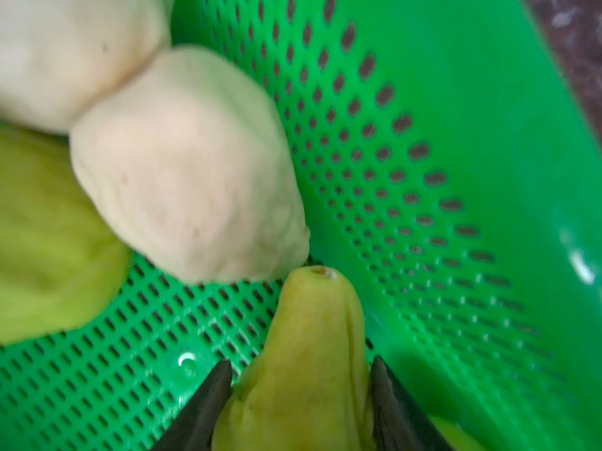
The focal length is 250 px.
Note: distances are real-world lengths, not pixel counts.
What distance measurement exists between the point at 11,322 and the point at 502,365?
0.162 meters

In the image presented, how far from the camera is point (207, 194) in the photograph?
65 millimetres

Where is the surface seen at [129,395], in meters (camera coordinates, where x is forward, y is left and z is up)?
(0.129, 0.088, -0.082)

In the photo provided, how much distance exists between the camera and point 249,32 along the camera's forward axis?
0.290ft

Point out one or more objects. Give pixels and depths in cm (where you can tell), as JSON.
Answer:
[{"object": "pear", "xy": [306, 324]}, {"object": "basket", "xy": [492, 117], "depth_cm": 4.8}, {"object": "tray", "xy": [453, 137], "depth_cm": 5.4}]

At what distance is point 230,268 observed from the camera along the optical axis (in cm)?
8.1

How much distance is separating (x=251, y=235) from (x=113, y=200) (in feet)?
0.129

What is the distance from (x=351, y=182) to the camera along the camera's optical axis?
0.307 feet

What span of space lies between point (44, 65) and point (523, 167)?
115mm

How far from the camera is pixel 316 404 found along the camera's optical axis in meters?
0.071

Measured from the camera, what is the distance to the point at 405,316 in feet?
0.409

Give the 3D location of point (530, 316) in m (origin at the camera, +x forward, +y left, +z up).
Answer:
(0.065, -0.059, -0.022)

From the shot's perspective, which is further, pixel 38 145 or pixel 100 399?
pixel 100 399

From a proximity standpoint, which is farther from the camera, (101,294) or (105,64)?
(101,294)

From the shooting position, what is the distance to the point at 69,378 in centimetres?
12.5

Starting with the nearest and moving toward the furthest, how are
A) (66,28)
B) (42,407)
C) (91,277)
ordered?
(66,28) < (91,277) < (42,407)

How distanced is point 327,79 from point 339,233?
6.8 centimetres

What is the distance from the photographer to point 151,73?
0.229 feet
